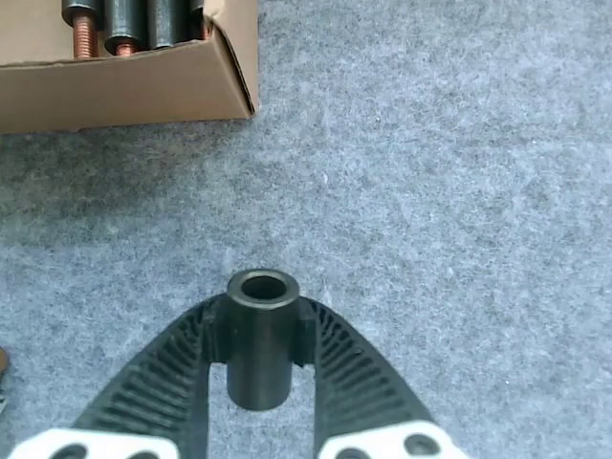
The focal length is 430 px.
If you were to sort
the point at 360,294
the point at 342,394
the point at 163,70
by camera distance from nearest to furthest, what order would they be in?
the point at 342,394, the point at 163,70, the point at 360,294

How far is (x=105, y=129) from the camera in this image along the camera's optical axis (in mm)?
199

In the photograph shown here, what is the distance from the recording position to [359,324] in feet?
0.566

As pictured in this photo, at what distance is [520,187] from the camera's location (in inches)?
6.97

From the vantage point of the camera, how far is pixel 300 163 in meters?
0.187

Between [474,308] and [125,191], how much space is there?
0.156 m

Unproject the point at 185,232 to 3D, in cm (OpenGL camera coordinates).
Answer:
(-5.5, -0.1, -18.6)

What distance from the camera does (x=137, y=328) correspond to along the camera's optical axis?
0.590 feet

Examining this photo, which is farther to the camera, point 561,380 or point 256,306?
point 561,380

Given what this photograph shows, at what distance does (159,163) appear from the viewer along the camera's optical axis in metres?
0.193

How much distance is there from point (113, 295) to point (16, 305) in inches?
1.72

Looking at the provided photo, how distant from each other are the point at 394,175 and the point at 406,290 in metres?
0.048

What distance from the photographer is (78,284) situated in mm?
186

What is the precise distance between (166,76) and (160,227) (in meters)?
0.066

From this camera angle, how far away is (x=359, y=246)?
0.178 m

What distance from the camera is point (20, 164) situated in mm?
199

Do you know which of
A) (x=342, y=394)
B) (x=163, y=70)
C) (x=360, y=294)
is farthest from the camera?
(x=360, y=294)

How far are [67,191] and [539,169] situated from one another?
8.04 inches

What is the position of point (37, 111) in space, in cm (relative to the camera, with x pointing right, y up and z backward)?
(-11.1, 4.8, -17.4)

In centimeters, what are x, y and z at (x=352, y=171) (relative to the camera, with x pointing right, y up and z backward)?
(1.7, 2.5, -18.5)

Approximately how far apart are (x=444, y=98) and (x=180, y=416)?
0.532ft

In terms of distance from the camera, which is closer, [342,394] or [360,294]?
[342,394]

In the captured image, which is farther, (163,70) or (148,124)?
(148,124)
